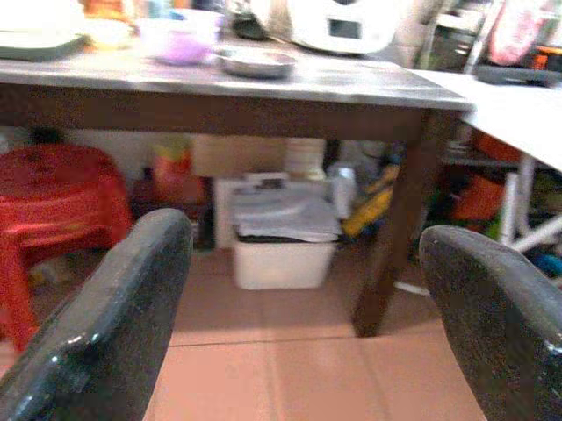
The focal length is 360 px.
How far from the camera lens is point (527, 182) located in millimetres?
864

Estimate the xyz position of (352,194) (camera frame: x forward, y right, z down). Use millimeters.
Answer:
(1222, 232, -56)

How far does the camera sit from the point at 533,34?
907 mm

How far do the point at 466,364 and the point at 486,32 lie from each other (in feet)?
3.57

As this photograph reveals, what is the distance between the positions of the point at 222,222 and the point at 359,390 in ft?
2.23

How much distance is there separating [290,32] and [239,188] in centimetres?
49.8

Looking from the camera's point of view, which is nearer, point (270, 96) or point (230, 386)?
point (270, 96)

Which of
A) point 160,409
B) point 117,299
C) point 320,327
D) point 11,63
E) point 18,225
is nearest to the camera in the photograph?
point 117,299

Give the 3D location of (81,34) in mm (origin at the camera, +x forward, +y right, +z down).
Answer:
(707, -406, -353)

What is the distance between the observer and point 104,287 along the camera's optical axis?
6.4cm

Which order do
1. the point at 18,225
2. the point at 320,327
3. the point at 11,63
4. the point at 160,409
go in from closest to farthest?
the point at 11,63
the point at 18,225
the point at 160,409
the point at 320,327

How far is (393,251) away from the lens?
876 millimetres

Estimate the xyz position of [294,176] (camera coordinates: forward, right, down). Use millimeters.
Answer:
(1241, 35, -118)

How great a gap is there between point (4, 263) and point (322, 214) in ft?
2.63

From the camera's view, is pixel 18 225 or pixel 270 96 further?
pixel 18 225

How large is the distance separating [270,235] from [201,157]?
336mm

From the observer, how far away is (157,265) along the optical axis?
0.245ft

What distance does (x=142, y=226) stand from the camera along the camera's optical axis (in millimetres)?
84

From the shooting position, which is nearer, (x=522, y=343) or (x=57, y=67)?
(x=522, y=343)

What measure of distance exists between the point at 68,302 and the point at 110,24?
842 mm

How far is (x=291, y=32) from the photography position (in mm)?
1012

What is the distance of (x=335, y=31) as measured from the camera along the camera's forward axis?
923mm

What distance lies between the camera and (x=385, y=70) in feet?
2.73
